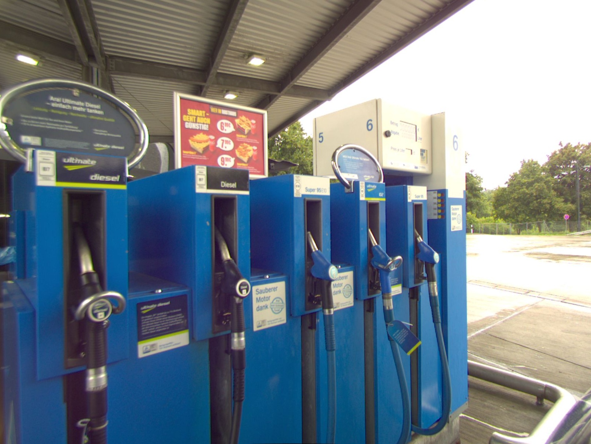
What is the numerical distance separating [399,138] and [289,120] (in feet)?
1.83

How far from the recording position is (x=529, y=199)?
49.3 m

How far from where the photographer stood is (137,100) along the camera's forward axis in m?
1.01

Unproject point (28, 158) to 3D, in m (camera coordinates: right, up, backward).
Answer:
(-1.48, 0.34, -2.04)

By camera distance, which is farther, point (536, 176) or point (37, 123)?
point (536, 176)

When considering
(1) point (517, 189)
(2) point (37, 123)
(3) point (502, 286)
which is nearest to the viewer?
(3) point (502, 286)

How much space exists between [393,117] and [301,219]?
75 centimetres

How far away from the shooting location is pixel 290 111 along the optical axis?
154cm

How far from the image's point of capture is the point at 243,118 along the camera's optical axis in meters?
1.52

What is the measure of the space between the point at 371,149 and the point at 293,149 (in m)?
0.45

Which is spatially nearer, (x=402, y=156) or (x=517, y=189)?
(x=402, y=156)

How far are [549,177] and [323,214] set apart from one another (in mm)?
57679

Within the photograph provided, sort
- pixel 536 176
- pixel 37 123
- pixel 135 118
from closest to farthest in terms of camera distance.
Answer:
1. pixel 135 118
2. pixel 37 123
3. pixel 536 176

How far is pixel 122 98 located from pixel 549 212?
59.4 meters

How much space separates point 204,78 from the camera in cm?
147

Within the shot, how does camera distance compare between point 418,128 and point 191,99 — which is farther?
point 418,128

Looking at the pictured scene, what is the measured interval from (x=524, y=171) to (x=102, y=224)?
59091 millimetres

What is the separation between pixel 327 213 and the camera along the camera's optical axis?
5.32 ft

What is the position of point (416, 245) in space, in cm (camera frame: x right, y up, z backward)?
(706, -130, -2148)

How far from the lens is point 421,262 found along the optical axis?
40.6ft

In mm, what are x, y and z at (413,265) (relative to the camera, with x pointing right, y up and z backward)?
(3786, -1326, -11801)

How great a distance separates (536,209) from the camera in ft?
163

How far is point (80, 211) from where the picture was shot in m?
1.42
